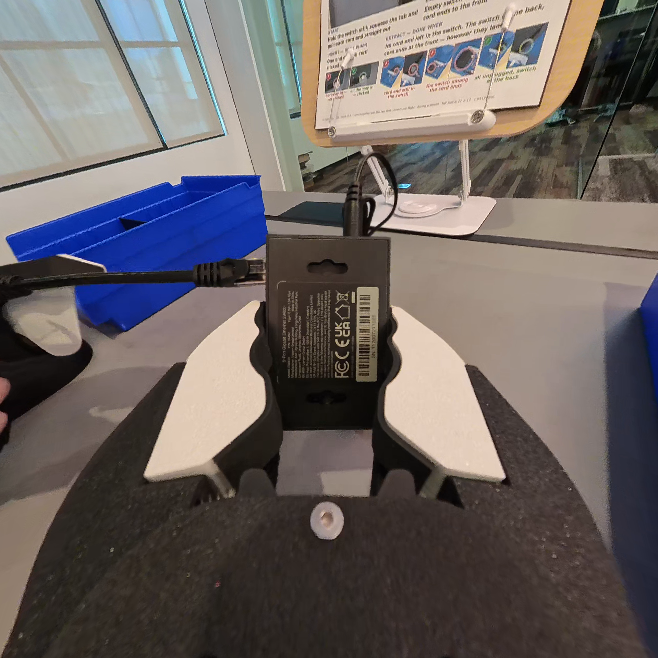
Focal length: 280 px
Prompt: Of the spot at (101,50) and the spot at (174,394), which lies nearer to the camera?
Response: spot at (174,394)

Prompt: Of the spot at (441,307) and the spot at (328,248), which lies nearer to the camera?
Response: spot at (328,248)

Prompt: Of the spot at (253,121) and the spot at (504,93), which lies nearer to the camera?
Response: spot at (504,93)

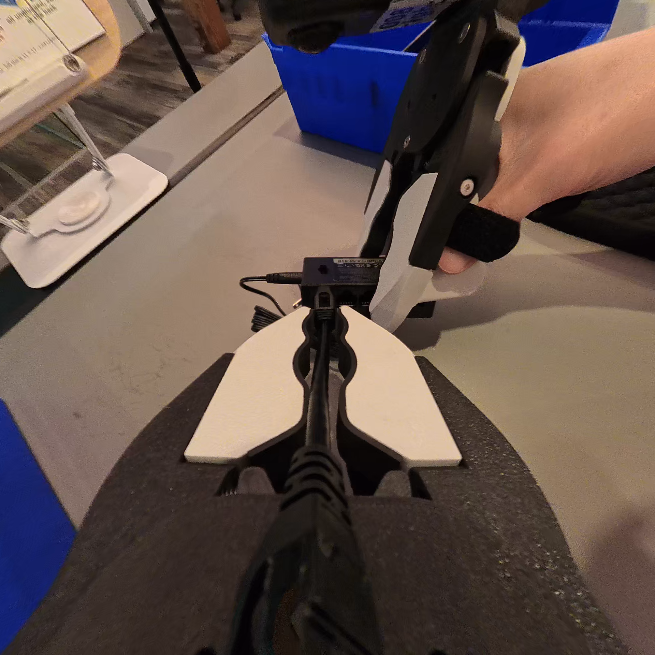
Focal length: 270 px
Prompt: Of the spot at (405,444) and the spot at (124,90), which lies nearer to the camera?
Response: spot at (405,444)

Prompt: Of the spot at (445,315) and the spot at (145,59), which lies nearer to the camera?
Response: spot at (445,315)

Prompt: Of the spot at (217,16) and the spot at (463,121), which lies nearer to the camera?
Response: spot at (463,121)

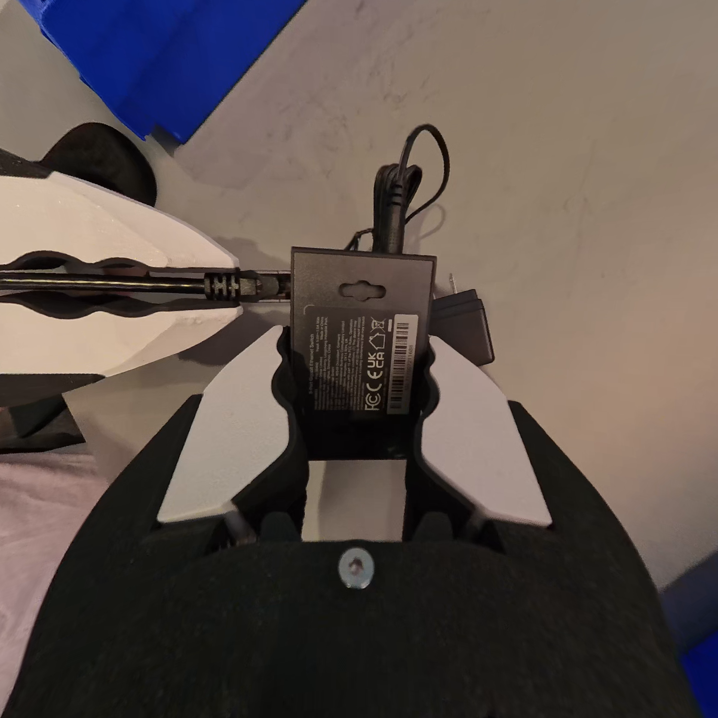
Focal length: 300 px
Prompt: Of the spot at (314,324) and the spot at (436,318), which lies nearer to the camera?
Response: spot at (314,324)

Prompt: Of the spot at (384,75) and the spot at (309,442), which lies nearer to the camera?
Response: spot at (309,442)

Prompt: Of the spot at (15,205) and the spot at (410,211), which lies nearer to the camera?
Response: spot at (15,205)

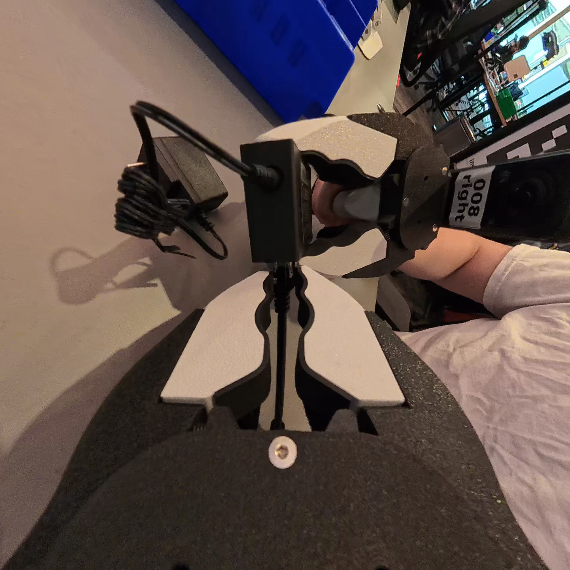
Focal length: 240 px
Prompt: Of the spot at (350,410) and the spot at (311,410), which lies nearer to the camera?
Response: spot at (350,410)

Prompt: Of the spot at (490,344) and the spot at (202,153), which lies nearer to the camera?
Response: spot at (202,153)

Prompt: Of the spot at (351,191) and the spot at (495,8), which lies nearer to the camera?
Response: spot at (351,191)

